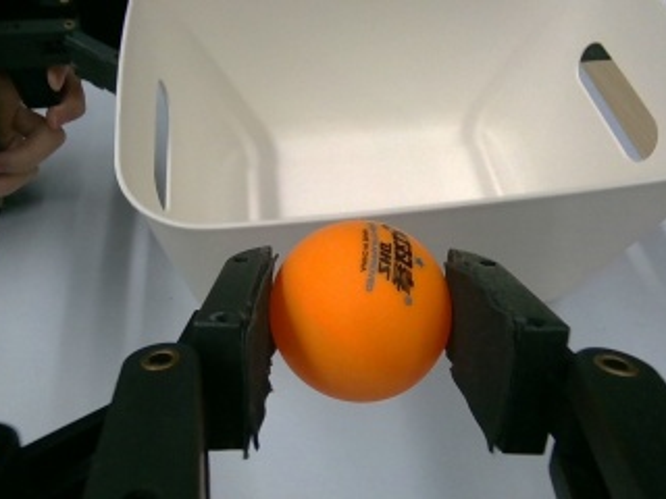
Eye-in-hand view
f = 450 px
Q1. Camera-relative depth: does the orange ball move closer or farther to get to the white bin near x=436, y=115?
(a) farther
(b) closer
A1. a

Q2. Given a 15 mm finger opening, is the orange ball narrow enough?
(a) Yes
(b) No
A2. b

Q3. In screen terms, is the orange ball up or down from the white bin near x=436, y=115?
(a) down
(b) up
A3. a

